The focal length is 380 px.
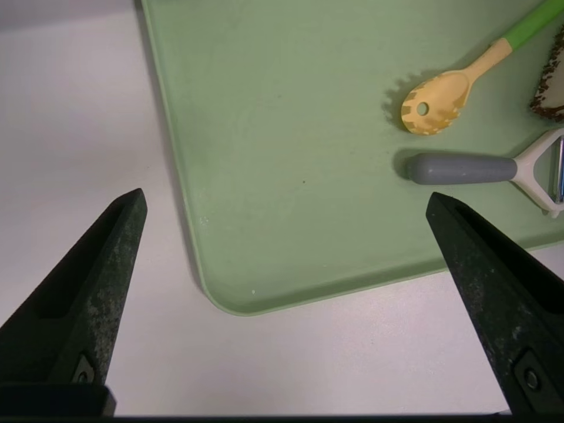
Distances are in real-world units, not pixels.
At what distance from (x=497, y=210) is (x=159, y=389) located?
300mm

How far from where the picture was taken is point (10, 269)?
0.813ft

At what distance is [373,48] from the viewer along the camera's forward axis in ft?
0.937

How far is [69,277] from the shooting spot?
0.081 meters

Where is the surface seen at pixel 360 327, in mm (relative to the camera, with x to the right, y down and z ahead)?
(62, 92, 304)

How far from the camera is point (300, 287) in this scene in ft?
0.953

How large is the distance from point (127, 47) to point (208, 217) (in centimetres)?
12.9

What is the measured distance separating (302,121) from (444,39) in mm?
127

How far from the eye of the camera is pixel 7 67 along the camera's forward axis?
9.36 inches

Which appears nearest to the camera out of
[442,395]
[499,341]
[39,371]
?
[39,371]

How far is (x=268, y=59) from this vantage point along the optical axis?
10.68 inches

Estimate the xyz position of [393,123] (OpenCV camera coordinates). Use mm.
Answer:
(84, -67, 294)

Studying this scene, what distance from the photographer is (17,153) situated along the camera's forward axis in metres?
0.243

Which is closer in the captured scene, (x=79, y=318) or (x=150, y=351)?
(x=79, y=318)

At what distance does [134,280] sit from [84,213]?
0.059 meters

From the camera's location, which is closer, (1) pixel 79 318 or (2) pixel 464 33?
(1) pixel 79 318

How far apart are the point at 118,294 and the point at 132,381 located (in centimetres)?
21.6

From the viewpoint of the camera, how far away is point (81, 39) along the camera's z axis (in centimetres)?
24.5

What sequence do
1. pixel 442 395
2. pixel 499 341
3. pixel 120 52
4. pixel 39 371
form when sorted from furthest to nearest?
pixel 442 395
pixel 120 52
pixel 499 341
pixel 39 371

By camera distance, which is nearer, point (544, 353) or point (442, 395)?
point (544, 353)

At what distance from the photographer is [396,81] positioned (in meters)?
0.291

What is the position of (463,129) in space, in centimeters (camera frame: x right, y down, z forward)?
(14.2, -6.4, 30.5)

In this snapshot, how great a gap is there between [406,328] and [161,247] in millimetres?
205
